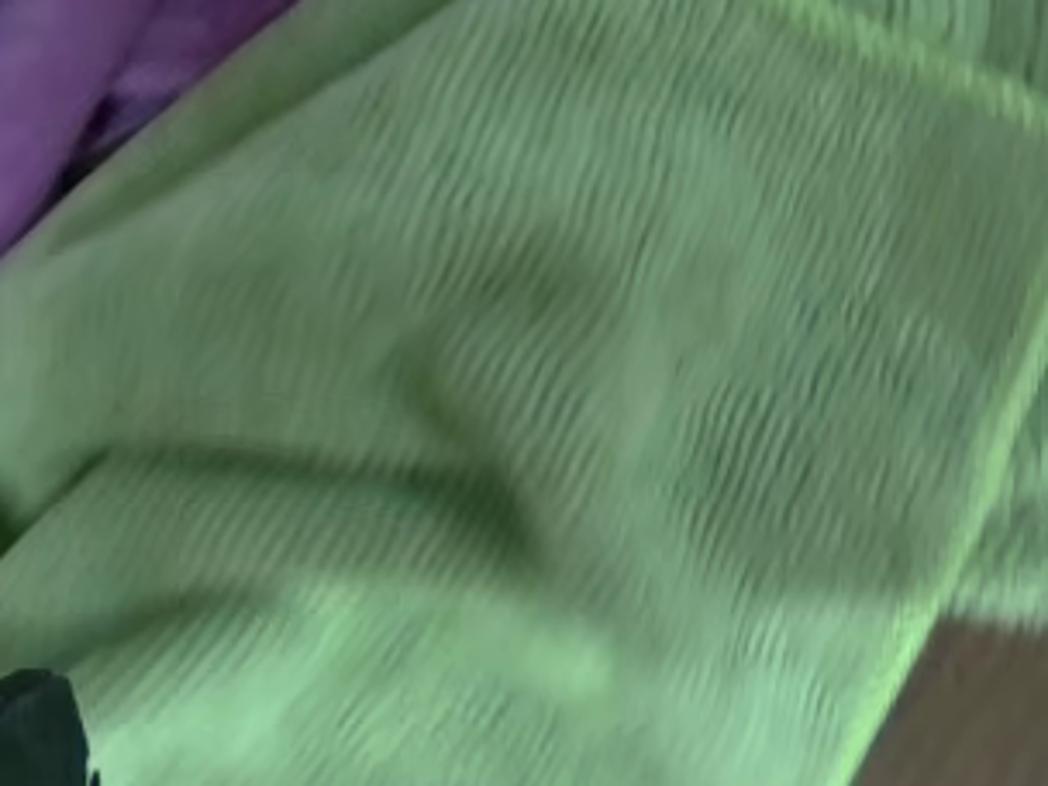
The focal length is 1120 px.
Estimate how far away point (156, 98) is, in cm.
16.5
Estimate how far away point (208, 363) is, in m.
0.132
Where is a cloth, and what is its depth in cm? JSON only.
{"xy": [594, 353], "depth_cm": 13.4}
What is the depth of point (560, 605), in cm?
14.3
